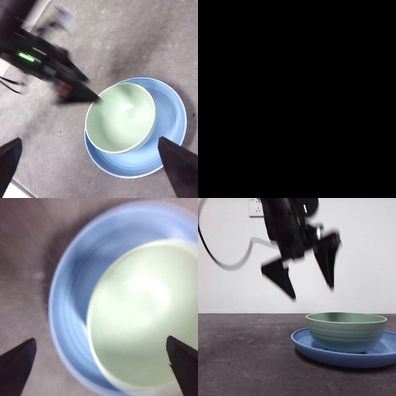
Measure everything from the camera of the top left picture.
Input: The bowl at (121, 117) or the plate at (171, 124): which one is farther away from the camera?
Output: the bowl
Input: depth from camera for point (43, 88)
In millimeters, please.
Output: 597 mm
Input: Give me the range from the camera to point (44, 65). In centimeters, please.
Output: 27.8 cm
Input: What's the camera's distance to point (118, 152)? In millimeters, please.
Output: 303 mm
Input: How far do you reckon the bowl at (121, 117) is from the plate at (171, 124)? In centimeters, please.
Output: 9.7 cm
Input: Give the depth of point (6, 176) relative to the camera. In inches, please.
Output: 4.0 in
